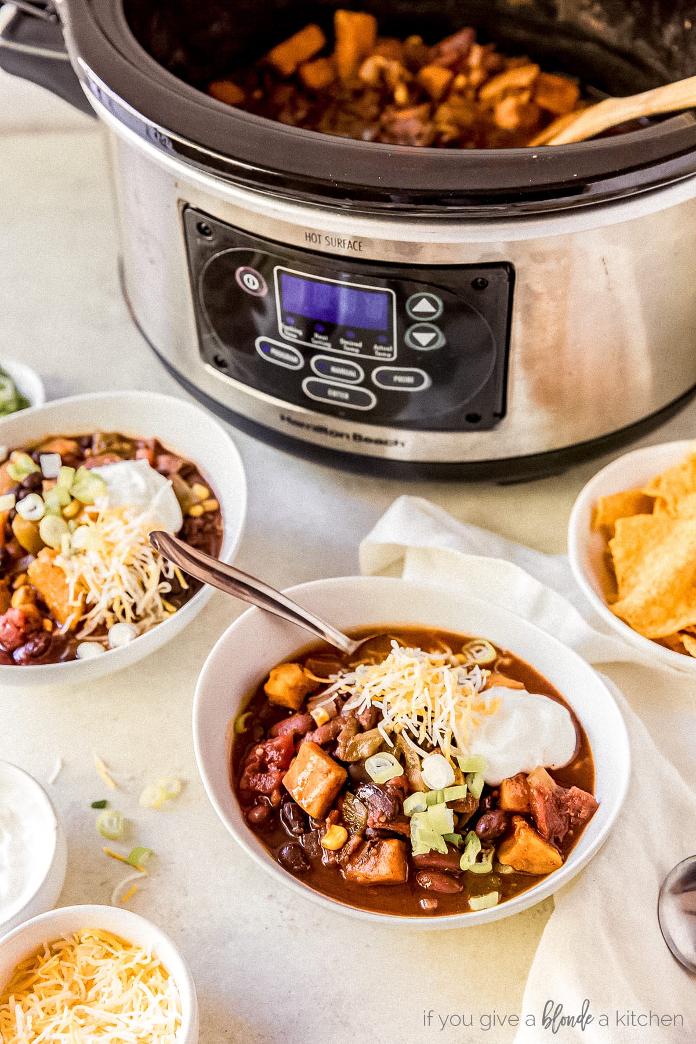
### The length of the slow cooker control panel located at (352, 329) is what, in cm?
12.9 centimetres.

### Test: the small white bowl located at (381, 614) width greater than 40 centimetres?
No.

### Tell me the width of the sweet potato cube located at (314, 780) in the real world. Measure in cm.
2.2 centimetres.

